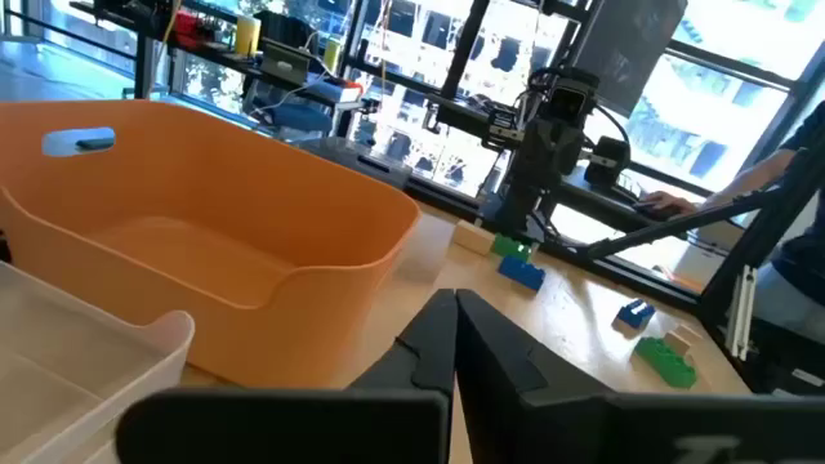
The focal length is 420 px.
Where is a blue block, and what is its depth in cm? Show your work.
Location: (517, 270)
Edge pixels: (502, 262), (542, 281)
Span in pixels = √((542 − 502)² + (281 − 262)²) = 44 px
Physical span ≈ 6.2 cm
Distance = focal length × physical span / span in pixels = 420 × 6.2 / 44 = 59.2 cm
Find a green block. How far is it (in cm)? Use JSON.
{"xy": [677, 373], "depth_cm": 48.2}
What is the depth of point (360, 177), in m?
0.391
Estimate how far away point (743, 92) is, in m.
3.096
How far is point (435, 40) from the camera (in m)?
3.330
